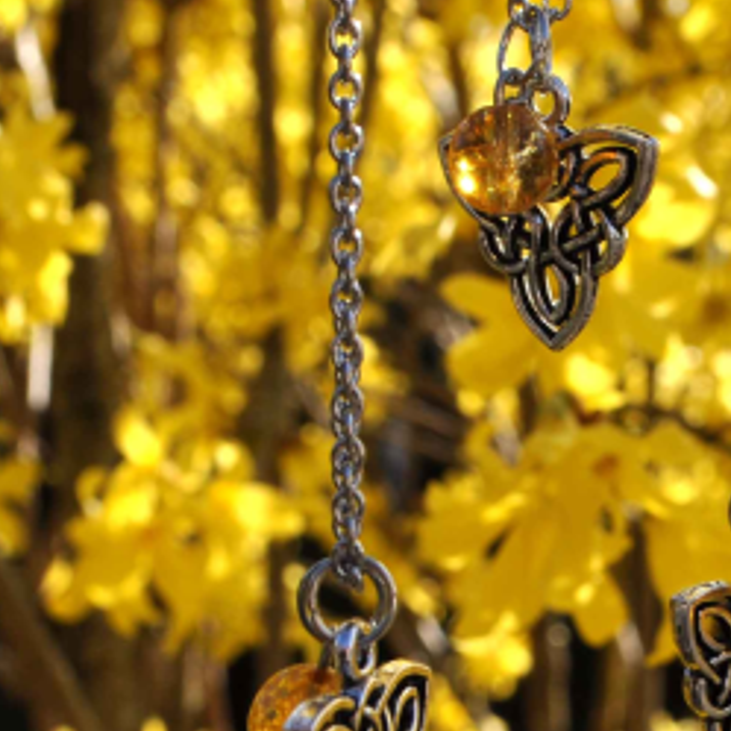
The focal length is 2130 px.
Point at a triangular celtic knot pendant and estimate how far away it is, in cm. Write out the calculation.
Position in the image: (568, 233)
Edge pixels: (521, 315), (626, 127)
Size in the image = √((626 − 521)² + (315 − 127)²) = 215 px
True size ≈ 1.7 cm
Distance from the camera = focal length × true size / size in the image = 2130 × 1.7 / 215 = 16.8 cm
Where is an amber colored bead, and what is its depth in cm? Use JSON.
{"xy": [283, 708], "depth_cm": 17.1}
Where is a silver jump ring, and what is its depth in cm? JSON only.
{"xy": [365, 573], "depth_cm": 16.7}
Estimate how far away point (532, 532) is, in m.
0.214
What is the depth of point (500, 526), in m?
0.217
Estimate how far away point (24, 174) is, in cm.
26.0
